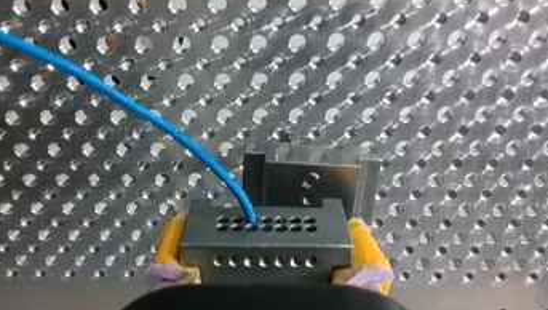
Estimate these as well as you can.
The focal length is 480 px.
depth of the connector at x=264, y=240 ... 11 cm
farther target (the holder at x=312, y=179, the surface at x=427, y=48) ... The surface at x=427, y=48
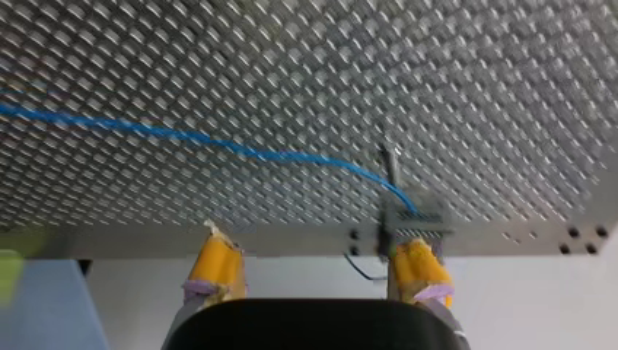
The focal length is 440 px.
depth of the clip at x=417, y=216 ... 30 cm
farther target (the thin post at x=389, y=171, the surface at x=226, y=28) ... The thin post at x=389, y=171
